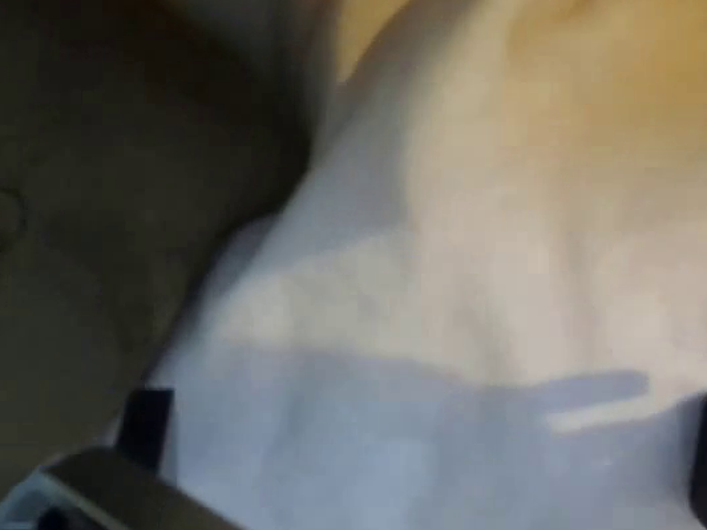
<question>the point at <182, 189> further than 3 inches from cam
True or false?</question>
<answer>True</answer>
<question>How far is the point at <376, 517> from me, looking through this camera? Don't use digits.</question>
<answer>Seven inches</answer>
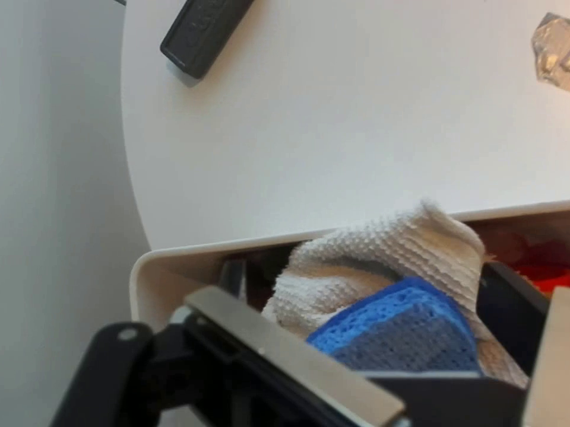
<question>the blue sponge at <404, 331> further than 3 inches from cam
True or false?</question>
<answer>True</answer>
<question>How far is the point at <544, 78> from me, looking through this camera? Don't use digits.</question>
<answer>Thirteen inches</answer>
